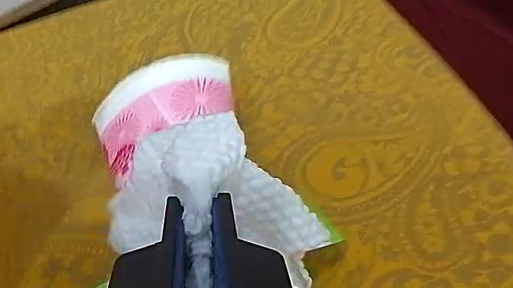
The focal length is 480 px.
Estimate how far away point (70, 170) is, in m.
0.29
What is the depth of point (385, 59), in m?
0.32
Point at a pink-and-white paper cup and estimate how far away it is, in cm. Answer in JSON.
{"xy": [176, 90], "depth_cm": 26.4}
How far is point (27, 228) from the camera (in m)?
0.26
